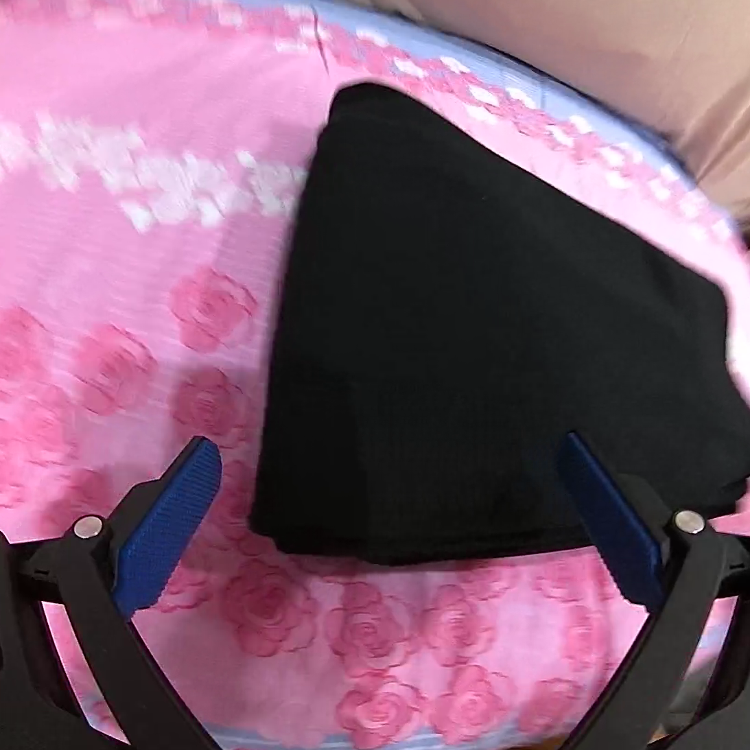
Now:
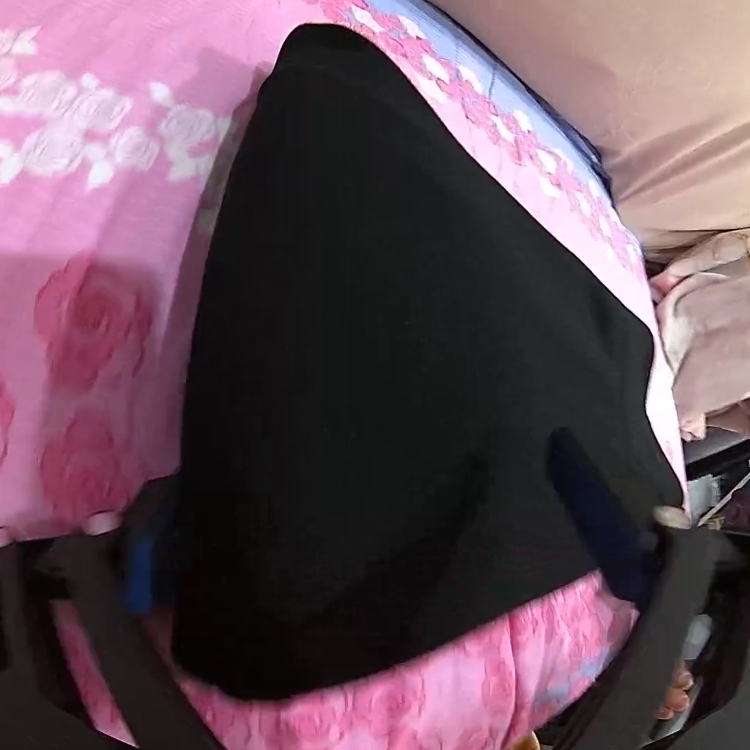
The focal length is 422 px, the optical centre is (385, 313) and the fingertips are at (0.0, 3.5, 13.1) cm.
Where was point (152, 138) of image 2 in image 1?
[246, 190]
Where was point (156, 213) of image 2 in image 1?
[256, 237]
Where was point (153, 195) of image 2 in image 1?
[252, 226]
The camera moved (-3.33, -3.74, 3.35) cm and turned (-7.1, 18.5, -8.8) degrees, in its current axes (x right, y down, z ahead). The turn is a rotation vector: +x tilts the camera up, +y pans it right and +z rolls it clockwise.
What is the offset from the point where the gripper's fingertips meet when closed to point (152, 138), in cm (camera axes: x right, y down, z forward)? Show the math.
In image 1: (246, 190)
Lens distortion: too large to triangulate
Depth ≈ 13.0 cm
Right of the camera ≈ -8.7 cm
Down from the camera ≈ -6.5 cm
Offset = (right, down, depth) - fingertips = (-8.7, -6.5, 13.0) - (0.0, 3.5, 13.1) = (-8.7, -10.0, -0.1) cm
Between the fingers? no
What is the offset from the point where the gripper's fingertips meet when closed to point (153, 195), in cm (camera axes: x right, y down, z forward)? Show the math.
In image 1: (252, 226)
Lens distortion: too large to triangulate
Depth ≈ 12.4 cm
Right of the camera ≈ -7.9 cm
Down from the camera ≈ -4.0 cm
Offset = (right, down, depth) - fingertips = (-7.9, -4.0, 12.4) - (0.0, 3.5, 13.1) = (-7.9, -7.5, -0.7) cm
Between the fingers? no
